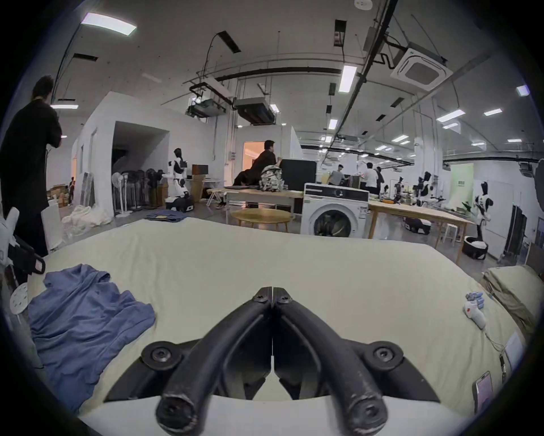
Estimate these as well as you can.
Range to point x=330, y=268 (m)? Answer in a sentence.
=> Seen from the camera, point x=330, y=268 lies at a depth of 0.565 m.
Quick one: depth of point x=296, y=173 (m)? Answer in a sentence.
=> Point x=296, y=173 has a depth from the camera of 3.126 m.
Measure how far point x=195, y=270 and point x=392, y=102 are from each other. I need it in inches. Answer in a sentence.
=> The segment joining point x=195, y=270 and point x=392, y=102 has a length of 365.7 in.
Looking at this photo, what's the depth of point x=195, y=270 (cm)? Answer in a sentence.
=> Point x=195, y=270 has a depth from the camera of 48.5 cm.
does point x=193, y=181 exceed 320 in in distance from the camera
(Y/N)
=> N
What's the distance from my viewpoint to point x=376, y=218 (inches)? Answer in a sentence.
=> Point x=376, y=218 sits 52.6 in from the camera.
